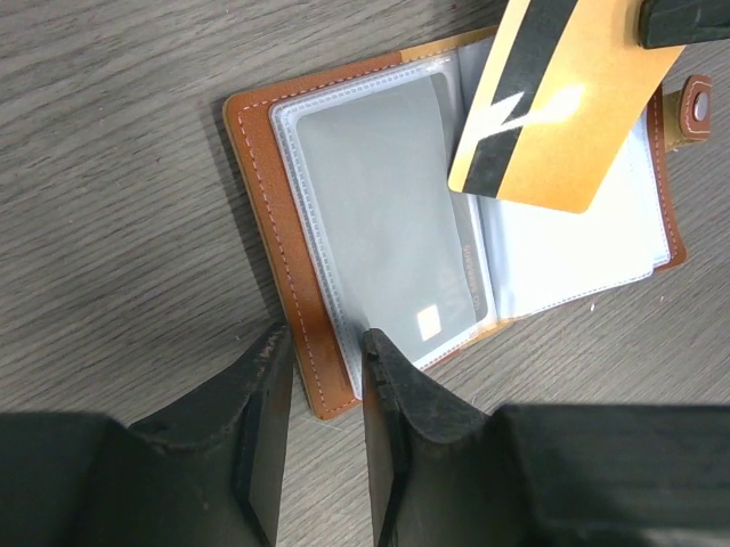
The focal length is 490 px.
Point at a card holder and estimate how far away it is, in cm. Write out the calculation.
Position in the image: (378, 245)
Edge pixels: (355, 62), (436, 362)
Size in pixels = √((436 − 355)² + (362 − 62)²) = 311 px
True size ≈ 9.9 cm
Depth = focal length × true size / size in pixels = 490 × 9.9 / 311 = 15.6 cm
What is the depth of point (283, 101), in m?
0.126
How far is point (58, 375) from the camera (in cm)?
12.6
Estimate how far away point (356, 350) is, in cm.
15.4
